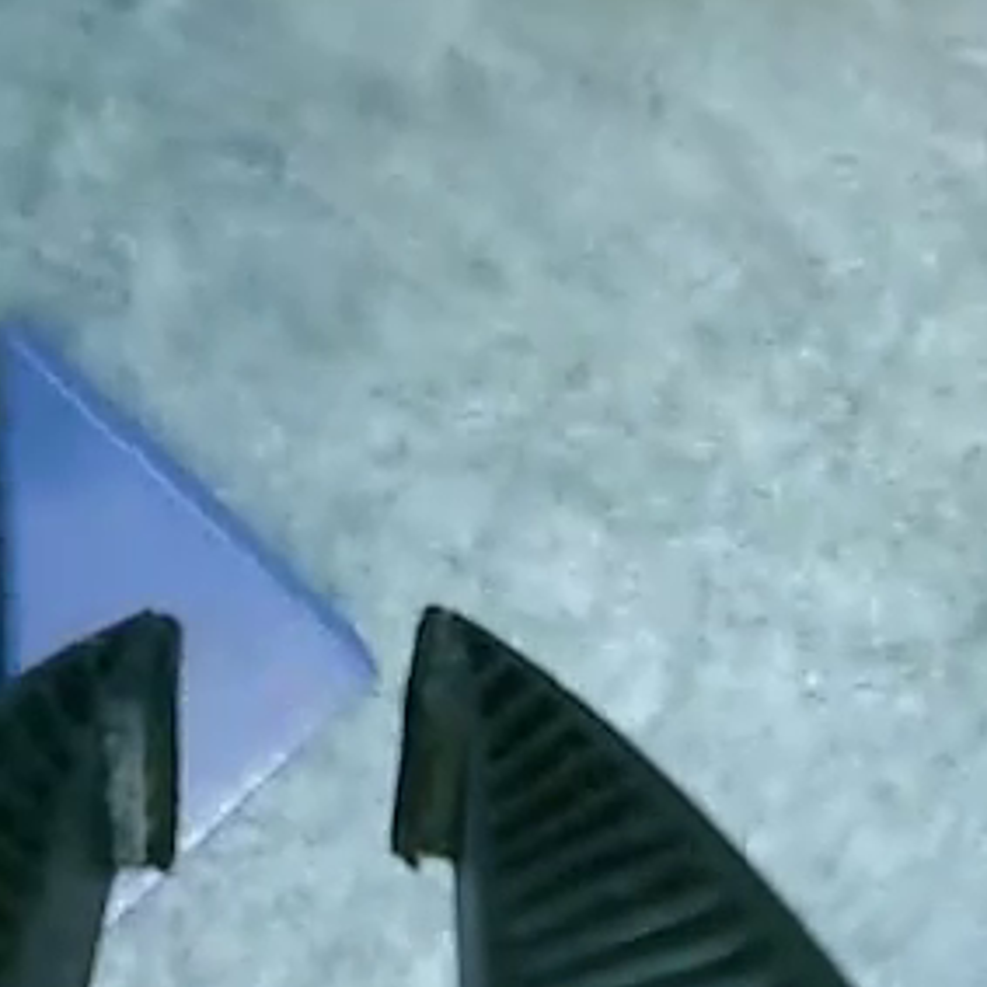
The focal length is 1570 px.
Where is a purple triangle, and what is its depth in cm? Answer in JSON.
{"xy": [116, 535], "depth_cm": 14.2}
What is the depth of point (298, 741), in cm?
15.2
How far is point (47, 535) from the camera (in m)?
0.14
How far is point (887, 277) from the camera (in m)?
0.16
